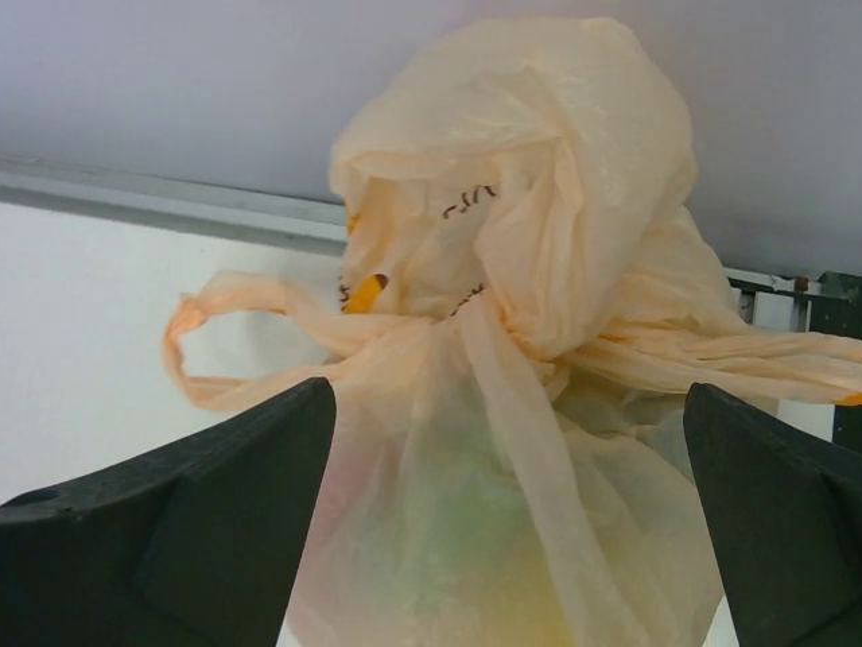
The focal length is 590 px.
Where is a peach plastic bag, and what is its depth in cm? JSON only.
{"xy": [532, 201], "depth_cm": 19.2}
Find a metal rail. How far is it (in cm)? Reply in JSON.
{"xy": [116, 183], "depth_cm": 35.7}
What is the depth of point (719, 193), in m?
0.280
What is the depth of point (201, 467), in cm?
8.9
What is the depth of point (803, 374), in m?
0.222
